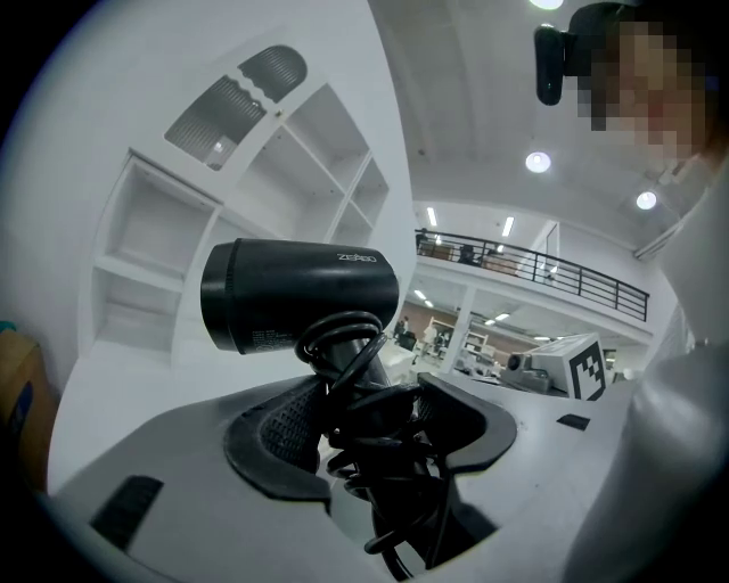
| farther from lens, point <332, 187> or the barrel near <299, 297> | point <332, 187> |
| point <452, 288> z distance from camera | 402.7 centimetres |
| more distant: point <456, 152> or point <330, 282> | point <456, 152> |
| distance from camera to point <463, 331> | 343.1 centimetres |
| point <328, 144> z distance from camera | 75.2 centimetres |
